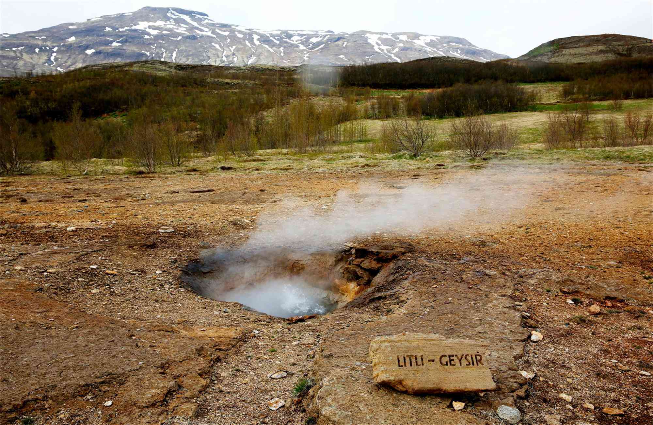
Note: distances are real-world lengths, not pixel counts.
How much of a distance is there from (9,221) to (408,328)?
8060 mm

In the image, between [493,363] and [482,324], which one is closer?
[493,363]

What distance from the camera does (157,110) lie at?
44.4 metres

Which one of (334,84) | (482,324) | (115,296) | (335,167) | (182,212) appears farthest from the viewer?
(334,84)

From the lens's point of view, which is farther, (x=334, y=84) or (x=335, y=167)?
(x=334, y=84)

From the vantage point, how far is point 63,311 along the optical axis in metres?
3.90

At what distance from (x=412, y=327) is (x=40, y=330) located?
335 cm

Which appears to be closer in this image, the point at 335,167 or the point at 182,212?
the point at 182,212

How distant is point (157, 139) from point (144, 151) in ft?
2.58

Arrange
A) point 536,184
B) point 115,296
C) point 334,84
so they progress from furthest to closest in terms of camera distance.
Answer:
point 334,84
point 536,184
point 115,296

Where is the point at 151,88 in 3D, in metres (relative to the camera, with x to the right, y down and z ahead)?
(-25.37, -17.97, 55.91)

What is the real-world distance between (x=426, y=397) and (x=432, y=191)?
791 cm

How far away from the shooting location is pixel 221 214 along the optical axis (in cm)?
814

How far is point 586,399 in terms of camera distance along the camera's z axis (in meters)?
2.54

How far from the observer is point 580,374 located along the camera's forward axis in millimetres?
2795

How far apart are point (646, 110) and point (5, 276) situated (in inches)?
1801

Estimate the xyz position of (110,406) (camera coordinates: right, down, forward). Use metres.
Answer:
(-1.45, 1.30, 2.59)

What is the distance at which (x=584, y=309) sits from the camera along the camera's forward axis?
3.78 m

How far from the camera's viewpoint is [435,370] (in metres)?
2.58

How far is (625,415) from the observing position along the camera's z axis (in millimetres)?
2389

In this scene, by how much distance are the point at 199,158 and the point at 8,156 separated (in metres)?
9.03

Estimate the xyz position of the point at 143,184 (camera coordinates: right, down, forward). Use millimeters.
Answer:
(-6157, -939, 12938)

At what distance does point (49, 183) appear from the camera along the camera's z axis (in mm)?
13906
